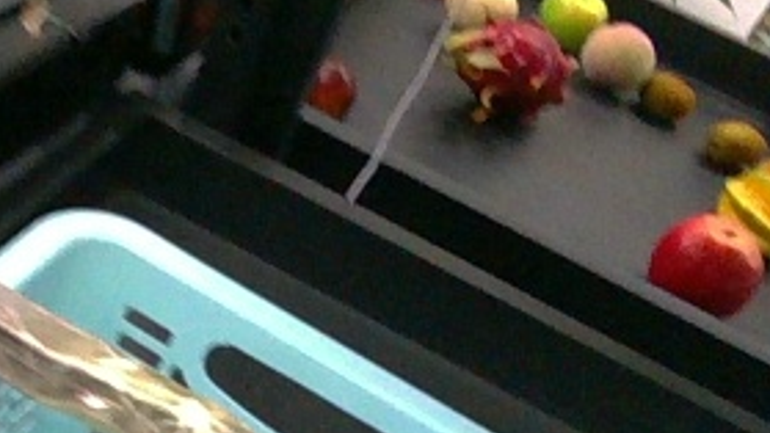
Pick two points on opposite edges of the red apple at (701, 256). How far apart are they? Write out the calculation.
True size ≈ 9.3 cm
Opposite edges: (665, 238), (759, 285)
Apparent size = √((759 - 665)² + (285 - 238)²) = 105 px
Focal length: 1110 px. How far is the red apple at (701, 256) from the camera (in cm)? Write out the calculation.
Depth = focal length · true size / apparent size = 1110 · 9.3 / 105 = 98.3 cm
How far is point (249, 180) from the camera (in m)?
0.84
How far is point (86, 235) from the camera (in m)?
0.50
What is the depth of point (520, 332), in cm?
82.3
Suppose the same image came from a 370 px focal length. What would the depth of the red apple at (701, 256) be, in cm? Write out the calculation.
Depth = focal length · true size / apparent size = 370 · 9.3 / 105 = 32.8 cm
